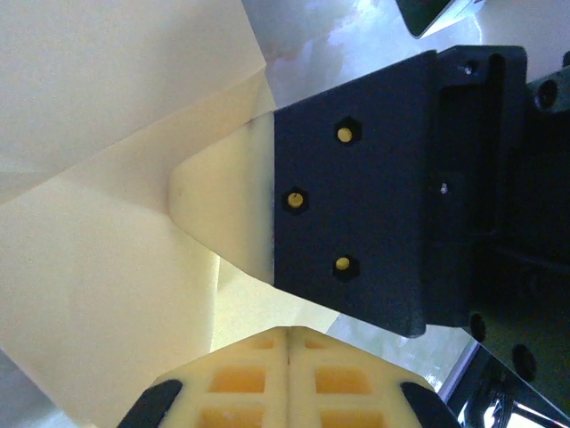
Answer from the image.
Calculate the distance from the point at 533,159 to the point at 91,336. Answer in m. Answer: 0.110 meters
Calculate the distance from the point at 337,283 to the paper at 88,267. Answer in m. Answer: 0.062 meters
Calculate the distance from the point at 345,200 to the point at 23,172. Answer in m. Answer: 0.070 meters
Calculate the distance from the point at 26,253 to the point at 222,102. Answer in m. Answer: 0.065 meters
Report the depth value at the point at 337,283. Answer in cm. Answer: 7.3 centimeters
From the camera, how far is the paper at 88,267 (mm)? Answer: 88 millimeters
